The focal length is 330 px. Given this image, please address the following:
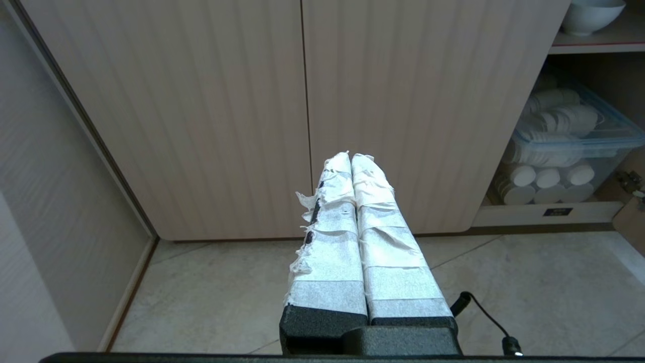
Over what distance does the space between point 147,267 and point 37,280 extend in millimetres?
314

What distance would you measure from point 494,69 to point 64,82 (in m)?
0.80

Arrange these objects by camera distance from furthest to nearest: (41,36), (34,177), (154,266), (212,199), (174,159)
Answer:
(154,266) > (212,199) > (174,159) > (34,177) > (41,36)

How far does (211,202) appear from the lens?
0.80 metres

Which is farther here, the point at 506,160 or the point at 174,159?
the point at 506,160

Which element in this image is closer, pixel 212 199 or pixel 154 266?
pixel 212 199

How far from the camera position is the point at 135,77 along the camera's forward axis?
1.880ft

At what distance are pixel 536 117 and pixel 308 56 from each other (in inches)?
26.20

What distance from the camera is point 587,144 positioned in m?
0.75

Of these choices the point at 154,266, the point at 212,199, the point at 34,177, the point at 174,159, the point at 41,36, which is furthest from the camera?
the point at 154,266

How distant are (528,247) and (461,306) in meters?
0.34

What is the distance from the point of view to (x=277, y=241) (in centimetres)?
94.3

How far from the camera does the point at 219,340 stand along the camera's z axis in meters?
0.75

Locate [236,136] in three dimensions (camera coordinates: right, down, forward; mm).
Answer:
(-172, -100, 665)

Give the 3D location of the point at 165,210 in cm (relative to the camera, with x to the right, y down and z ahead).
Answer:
(-38.8, 6.0, 81.5)

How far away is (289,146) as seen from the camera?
68.4cm

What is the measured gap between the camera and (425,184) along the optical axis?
0.77 m

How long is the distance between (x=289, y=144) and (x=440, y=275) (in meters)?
0.52

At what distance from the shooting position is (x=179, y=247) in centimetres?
93.3

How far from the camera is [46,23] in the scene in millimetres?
511

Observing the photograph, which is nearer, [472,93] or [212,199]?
[472,93]

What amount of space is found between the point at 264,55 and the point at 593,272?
964mm

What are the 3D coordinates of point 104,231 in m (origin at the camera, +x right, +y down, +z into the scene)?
(-0.492, 0.101, 0.737)
